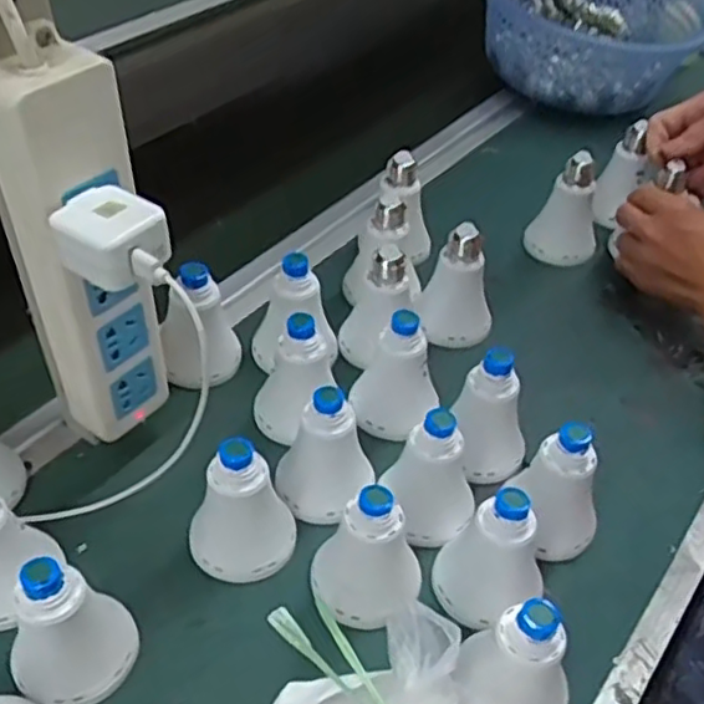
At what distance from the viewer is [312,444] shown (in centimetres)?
47.1

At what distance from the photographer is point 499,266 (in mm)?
705

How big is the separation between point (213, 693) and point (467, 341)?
334mm

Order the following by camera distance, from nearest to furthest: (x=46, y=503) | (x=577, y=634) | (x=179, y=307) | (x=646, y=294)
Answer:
(x=577, y=634) → (x=46, y=503) → (x=179, y=307) → (x=646, y=294)

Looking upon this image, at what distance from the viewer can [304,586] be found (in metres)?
0.459

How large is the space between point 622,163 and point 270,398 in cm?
44.1

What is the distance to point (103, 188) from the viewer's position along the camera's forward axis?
38.4cm

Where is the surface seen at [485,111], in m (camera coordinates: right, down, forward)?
(0.162, -0.288, 0.965)

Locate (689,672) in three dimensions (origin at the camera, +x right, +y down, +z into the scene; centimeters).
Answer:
(28.3, 26.8, 62.6)

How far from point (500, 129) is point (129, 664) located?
71.9cm

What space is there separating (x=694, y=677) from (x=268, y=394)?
42.6 centimetres

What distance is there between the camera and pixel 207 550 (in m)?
0.454

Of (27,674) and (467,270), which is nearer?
(27,674)

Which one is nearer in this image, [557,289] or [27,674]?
[27,674]

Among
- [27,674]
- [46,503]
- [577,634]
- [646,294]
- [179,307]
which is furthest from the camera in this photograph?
[646,294]

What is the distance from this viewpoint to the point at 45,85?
1.149 feet

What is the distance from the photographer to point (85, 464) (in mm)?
522

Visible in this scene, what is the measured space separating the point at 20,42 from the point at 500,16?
72.3cm

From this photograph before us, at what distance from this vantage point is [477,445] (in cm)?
51.4

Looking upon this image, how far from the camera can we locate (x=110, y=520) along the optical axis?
1.587 ft

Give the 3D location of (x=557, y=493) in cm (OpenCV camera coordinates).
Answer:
(12.8, 8.8, 47.7)

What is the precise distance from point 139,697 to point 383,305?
31.4 centimetres

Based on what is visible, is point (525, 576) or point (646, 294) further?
point (646, 294)
